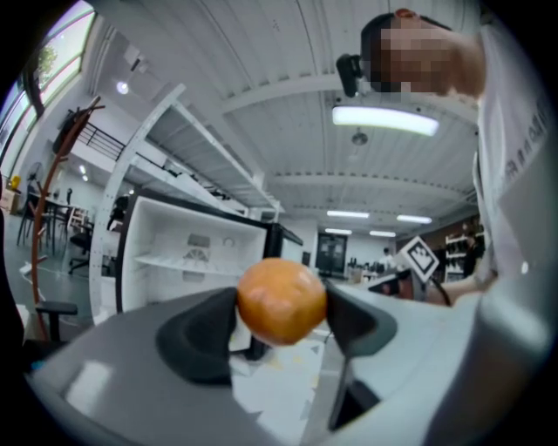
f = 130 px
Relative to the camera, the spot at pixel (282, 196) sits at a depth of 155.9 inches.
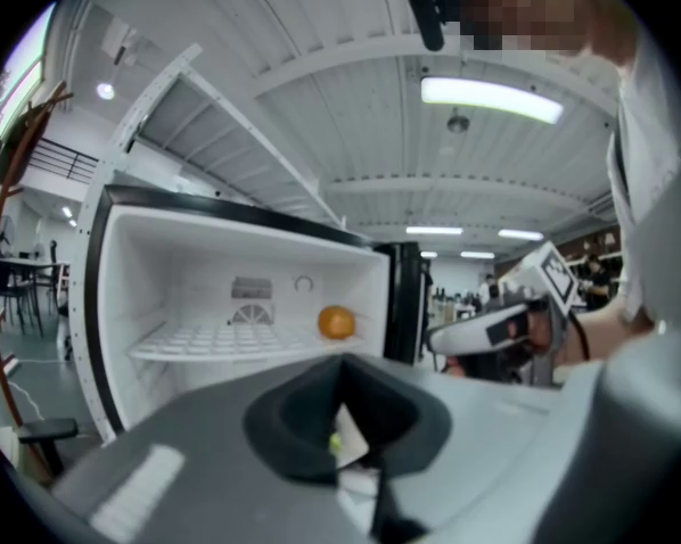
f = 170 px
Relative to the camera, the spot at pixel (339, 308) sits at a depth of 12.4 inches.
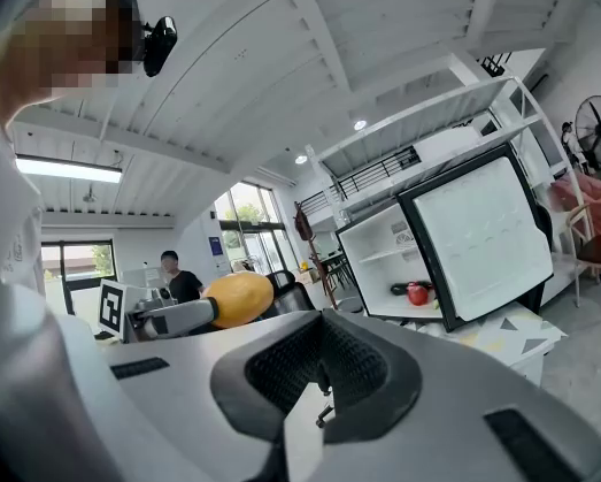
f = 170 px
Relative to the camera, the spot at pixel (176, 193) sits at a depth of 99.6 inches.
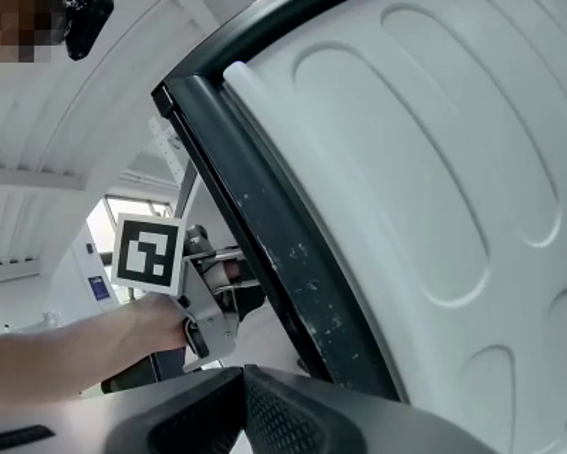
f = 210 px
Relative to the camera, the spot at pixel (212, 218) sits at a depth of 12.6 inches.
